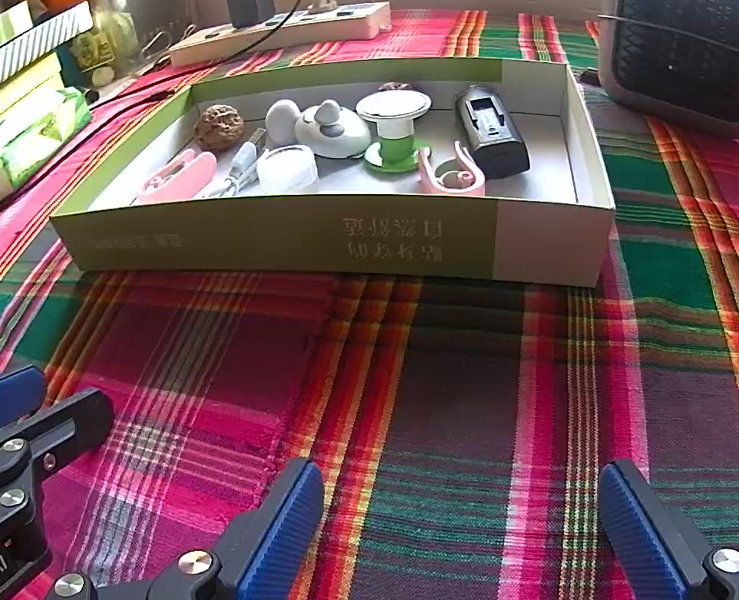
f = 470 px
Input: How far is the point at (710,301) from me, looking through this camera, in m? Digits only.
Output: 0.143
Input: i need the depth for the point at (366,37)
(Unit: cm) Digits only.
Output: 41.6
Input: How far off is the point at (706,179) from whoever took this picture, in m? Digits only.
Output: 0.197
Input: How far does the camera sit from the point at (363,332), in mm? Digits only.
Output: 158
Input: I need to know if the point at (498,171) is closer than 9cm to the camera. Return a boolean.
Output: False
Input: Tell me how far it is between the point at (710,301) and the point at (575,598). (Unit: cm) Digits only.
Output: 12.0
